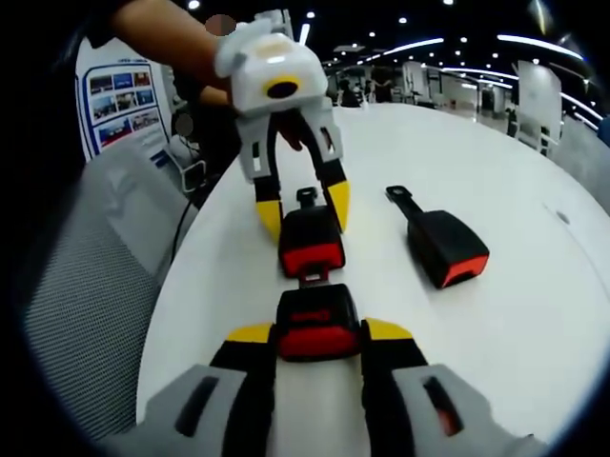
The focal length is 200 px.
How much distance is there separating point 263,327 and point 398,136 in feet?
1.760

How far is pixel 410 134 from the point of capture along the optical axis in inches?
18.28

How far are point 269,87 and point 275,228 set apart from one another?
0.124 meters

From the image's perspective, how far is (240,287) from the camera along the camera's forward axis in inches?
6.46

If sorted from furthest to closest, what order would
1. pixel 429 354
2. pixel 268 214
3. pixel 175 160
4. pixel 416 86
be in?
1. pixel 416 86
2. pixel 175 160
3. pixel 268 214
4. pixel 429 354

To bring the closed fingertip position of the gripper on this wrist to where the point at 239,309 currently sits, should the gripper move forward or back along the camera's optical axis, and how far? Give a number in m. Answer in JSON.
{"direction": "forward", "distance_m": 0.021}

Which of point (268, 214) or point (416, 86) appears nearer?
point (268, 214)

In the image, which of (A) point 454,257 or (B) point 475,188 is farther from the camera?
(B) point 475,188

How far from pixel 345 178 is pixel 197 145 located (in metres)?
1.226

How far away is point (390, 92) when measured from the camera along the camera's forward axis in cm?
375.4

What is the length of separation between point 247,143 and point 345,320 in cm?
16.0

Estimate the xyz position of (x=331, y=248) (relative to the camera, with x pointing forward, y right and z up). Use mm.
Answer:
(148, 14, -11)

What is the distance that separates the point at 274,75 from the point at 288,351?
16.8 centimetres

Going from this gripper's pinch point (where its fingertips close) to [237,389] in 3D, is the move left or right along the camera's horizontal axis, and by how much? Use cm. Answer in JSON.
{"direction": "left", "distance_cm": 2.8}

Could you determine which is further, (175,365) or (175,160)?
(175,160)

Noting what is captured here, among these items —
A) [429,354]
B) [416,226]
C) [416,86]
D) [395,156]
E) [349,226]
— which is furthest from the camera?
[416,86]

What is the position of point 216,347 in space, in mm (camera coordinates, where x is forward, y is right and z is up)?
(121, -72, -86)

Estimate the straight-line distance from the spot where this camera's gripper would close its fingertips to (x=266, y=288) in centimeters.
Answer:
5.6

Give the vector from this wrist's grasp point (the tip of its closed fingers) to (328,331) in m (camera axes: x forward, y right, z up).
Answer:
(-0.026, 0.004, 0.008)

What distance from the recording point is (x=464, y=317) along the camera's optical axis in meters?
0.104

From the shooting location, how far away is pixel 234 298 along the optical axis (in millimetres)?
155

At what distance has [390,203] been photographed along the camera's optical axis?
22.3cm

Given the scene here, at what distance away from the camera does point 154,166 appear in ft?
0.799

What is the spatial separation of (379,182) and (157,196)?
1.112 ft

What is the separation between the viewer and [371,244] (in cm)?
17.8

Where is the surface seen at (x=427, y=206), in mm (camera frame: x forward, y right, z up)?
(207, 134, 32)

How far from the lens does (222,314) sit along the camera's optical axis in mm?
144
